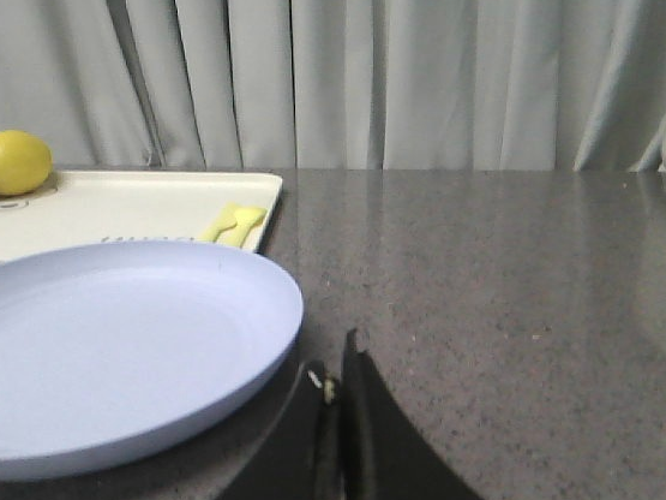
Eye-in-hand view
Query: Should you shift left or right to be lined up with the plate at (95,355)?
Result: Left, that's it.
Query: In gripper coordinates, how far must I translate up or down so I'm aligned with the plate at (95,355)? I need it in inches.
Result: It's 4 inches down.
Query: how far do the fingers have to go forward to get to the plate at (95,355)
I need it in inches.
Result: Estimated 8 inches.
